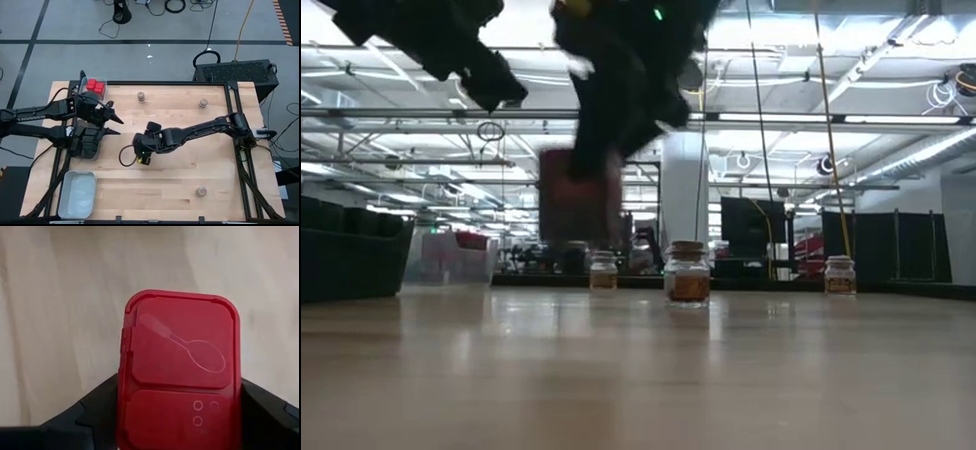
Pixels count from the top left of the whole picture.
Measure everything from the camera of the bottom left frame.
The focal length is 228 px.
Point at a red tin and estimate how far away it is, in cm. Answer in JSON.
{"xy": [179, 384], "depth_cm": 8.4}
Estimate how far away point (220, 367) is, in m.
0.09
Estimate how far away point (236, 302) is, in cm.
25.3
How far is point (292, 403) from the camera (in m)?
0.24
